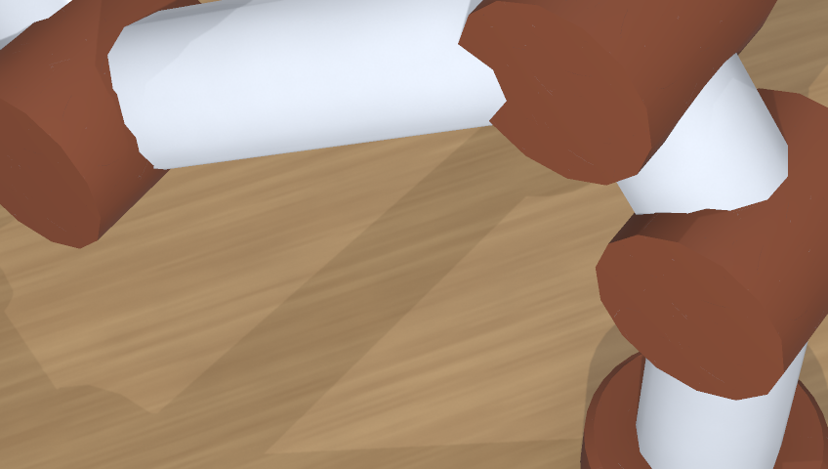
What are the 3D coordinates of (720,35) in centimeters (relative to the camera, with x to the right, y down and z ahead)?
(11.1, -7.2, 77.0)

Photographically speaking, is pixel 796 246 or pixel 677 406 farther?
pixel 677 406

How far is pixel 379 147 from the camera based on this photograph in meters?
1.091

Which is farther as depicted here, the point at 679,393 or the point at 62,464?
the point at 62,464

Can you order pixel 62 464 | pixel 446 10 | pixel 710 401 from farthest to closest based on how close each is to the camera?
pixel 62 464 → pixel 710 401 → pixel 446 10

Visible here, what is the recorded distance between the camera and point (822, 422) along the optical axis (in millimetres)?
949

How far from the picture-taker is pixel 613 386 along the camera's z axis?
3.146ft

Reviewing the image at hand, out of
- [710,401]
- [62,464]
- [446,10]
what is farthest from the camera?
[62,464]

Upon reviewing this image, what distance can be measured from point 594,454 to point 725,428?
0.254 ft

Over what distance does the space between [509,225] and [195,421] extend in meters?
0.189

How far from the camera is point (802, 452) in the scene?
0.937 meters

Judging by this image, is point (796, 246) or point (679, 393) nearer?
point (796, 246)

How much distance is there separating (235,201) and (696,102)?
1.156 feet

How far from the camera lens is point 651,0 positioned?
2.456 ft

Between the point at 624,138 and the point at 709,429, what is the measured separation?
0.575 ft

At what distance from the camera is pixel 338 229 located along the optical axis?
1058 mm

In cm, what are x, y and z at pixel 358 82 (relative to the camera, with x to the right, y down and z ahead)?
(-2.1, -5.7, 80.2)

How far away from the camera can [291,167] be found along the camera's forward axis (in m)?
1.083

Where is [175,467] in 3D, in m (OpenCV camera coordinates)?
(-0.109, 0.106, 0.973)

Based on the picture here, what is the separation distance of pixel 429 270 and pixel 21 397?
0.205 m

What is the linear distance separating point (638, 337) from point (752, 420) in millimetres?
74

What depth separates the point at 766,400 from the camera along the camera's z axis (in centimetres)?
87.0

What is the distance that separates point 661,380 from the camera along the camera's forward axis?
0.883 m
